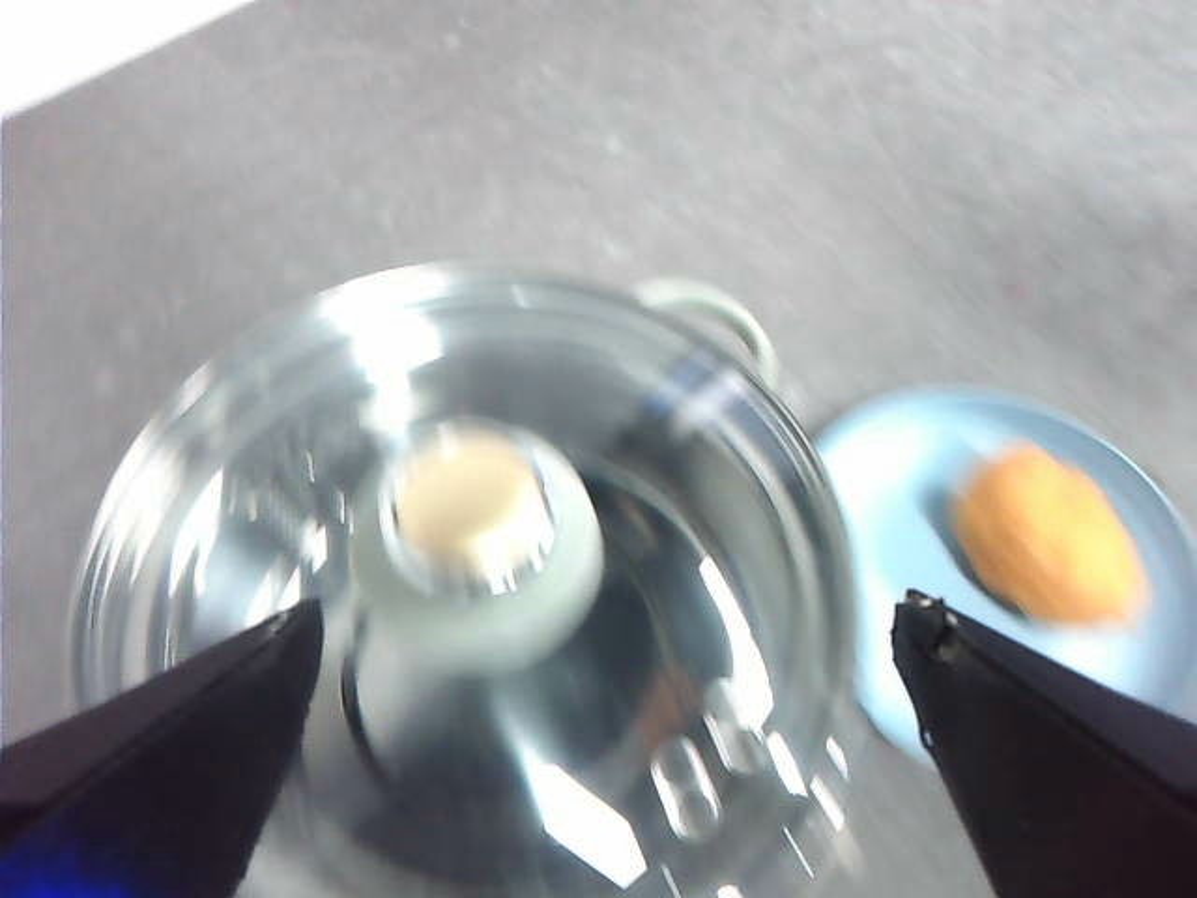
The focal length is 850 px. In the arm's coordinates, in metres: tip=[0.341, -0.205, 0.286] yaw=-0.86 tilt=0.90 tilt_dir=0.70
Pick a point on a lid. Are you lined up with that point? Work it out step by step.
Lid: at (558, 522)
Where the gripper would land if lowered vertically: (608, 841)
Error right in the picture ≈ -0.015 m
Error up in the picture ≈ 0.063 m
Picture right, in the arm's axes = (cos(yaw), sin(yaw)) = (cos(-0.86), sin(-0.86)) = (0.652, -0.758)
Picture up, in the arm's axes = (-sin(yaw), cos(yaw)) = (0.758, 0.652)
Move = error right × picture right + error up × picture up = -0.015 × (0.652, -0.758) + 0.063 × (0.758, 0.652) = (0.038, 0.052) m
New position = tip + move = (0.341, -0.205) + (0.038, 0.052) = (0.379, -0.153) m
Distance to move = √(0.038² + 0.052²) = 0.064 m
Lined up (within 0.02 m)? 0.064 ≥ 0.02, so no
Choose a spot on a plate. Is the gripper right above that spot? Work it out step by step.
Plate: at (904, 449)
Where the gripper would land if lowered vertically: (608, 841)
Error right in the picture ≈ 0.158 m
Error up in the picture ≈ 0.188 m
Picture right, in the arm's axes = (cos(yaw), sin(yaw)) = (cos(-0.86), sin(-0.86)) = (0.652, -0.758)
Picture up, in the arm's axes = (-sin(yaw), cos(yaw)) = (0.758, 0.652)
Move = error right × picture right + error up × picture up = 0.158 × (0.652, -0.758) + 0.188 × (0.758, 0.652) = (0.246, 0.003) m
New position = tip + move = (0.341, -0.205) + (0.246, 0.003) = (0.587, -0.202) m
Distance to move = √(0.246² + 0.003²) = 0.246 m
Lined up (within 0.02 m)? 0.246 ≥ 0.02, so no
